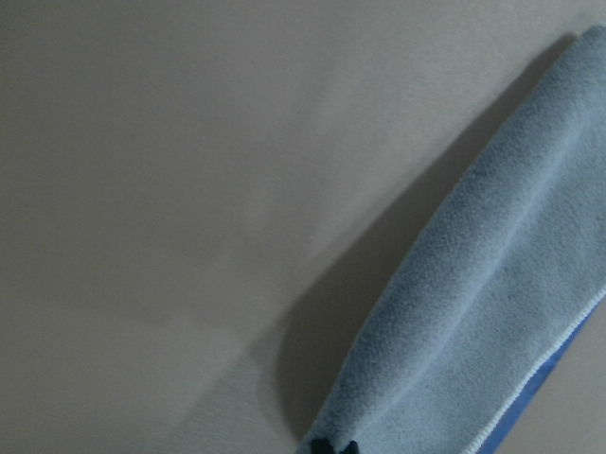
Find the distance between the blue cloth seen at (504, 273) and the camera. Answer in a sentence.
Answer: Its depth is about 0.214 metres.
